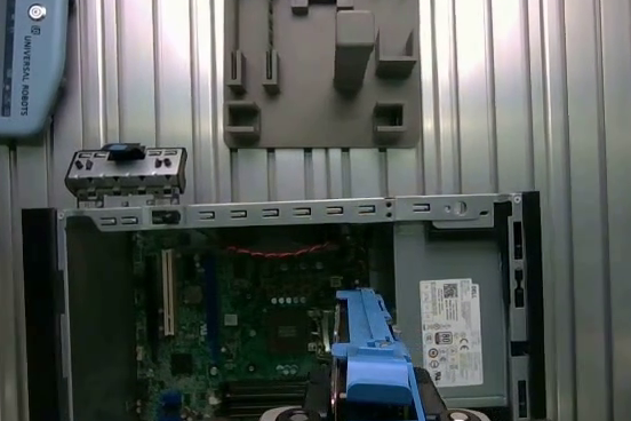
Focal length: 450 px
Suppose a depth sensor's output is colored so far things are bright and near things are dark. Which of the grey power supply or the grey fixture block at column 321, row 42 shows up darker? The grey power supply.
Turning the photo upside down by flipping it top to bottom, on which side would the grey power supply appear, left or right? Right.
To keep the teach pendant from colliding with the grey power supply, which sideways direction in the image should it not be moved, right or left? Right.
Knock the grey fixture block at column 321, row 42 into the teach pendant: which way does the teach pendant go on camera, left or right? Left.
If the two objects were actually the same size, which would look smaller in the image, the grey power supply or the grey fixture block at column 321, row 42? The grey fixture block.
